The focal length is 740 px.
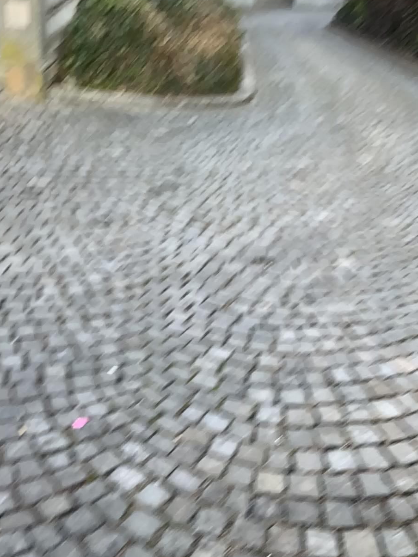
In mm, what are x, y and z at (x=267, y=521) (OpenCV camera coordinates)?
(155, 650, 1972)

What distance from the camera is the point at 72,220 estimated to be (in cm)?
354

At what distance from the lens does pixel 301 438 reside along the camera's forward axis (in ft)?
7.43

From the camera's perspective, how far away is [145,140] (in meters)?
4.58

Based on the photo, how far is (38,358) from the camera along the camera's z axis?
254cm

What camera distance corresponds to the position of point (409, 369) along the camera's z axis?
261cm

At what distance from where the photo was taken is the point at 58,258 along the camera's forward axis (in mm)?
3190

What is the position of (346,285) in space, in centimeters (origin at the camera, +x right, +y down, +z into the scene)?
(59, 3, 315)

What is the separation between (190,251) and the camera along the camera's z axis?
3360mm

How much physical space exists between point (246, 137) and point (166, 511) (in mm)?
3300

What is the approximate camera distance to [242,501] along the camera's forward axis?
203 centimetres

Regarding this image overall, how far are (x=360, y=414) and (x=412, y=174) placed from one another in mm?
2571

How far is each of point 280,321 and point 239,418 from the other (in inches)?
24.3

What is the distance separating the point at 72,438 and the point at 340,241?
6.06ft

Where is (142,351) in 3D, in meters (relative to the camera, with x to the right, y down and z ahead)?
(-0.24, 0.26, 2.62)

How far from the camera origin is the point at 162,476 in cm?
210

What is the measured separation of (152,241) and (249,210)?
0.67 meters
